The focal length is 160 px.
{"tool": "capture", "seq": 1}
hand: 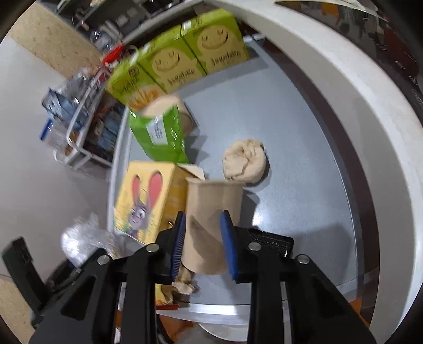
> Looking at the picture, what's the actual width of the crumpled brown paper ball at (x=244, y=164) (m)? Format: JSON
{"answer_m": 0.051}
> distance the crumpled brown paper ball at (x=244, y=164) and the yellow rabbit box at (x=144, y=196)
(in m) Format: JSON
{"answer_m": 0.111}
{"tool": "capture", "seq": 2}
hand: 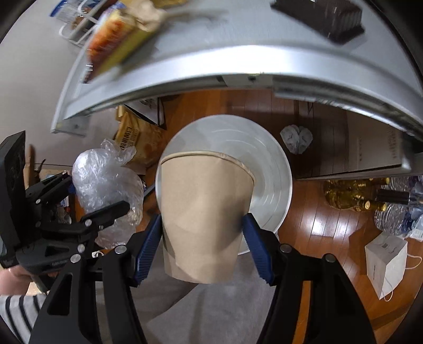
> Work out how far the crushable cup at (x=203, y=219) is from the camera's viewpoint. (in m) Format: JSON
{"answer_m": 0.103}
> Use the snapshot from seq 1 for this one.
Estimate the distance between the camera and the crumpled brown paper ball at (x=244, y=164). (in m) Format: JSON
{"answer_m": 0.172}
